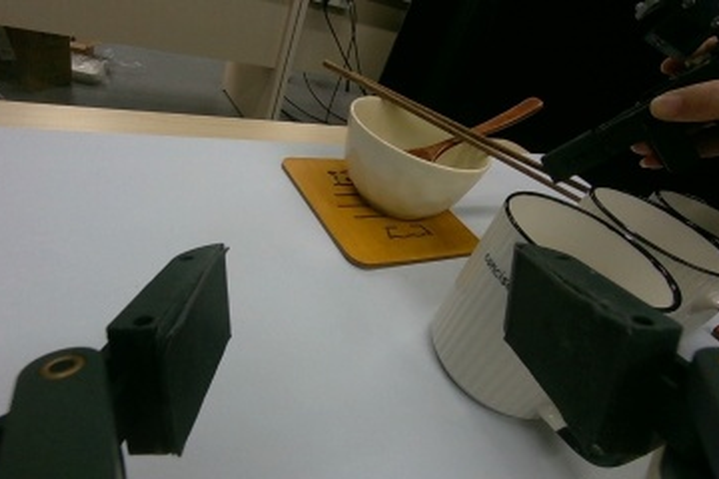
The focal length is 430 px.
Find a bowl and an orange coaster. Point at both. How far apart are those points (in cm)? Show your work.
Bowl: pixel (408, 186), depth ≈ 31.6 cm
Orange coaster: pixel (378, 240), depth ≈ 32.3 cm
Offset in the image plane ≈ 4.5 cm
Depth offset = 32.3 - 31.6 = 0.7 cm
Total distance = sqrt(offset in the image plane^2 + depth offset^2) = sqrt(4.5^2 + 0.7^2) = 4.6 cm
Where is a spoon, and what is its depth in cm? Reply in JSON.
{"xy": [508, 118], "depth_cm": 37.8}
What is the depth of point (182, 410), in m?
0.068
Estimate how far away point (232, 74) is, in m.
2.046
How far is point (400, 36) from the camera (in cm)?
153.9
